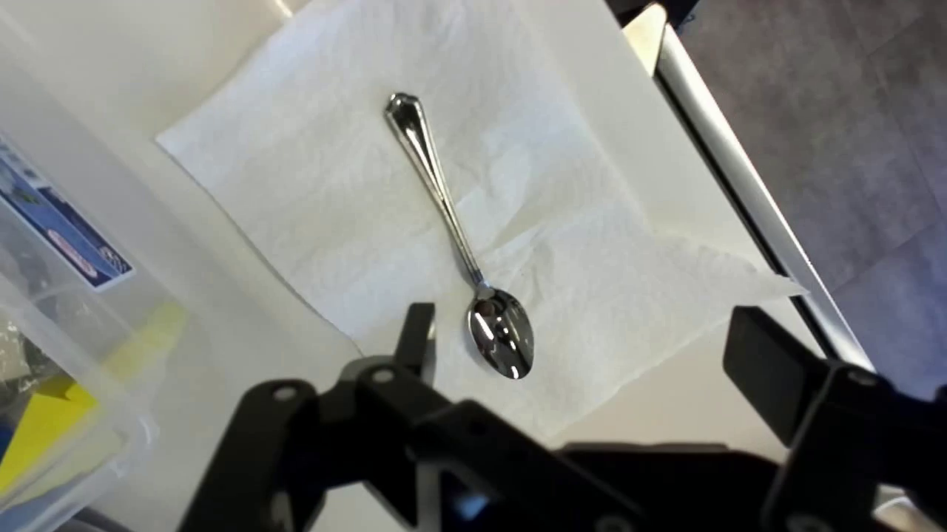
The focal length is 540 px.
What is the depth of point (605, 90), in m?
0.284
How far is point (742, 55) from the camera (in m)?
1.126
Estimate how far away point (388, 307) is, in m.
0.310
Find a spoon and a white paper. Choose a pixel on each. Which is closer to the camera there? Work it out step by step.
Spoon: pixel (498, 322), depth ≈ 31.5 cm
White paper: pixel (287, 146), depth ≈ 27.7 cm
Compare the depths: 27.7 < 31.5
Closer: white paper
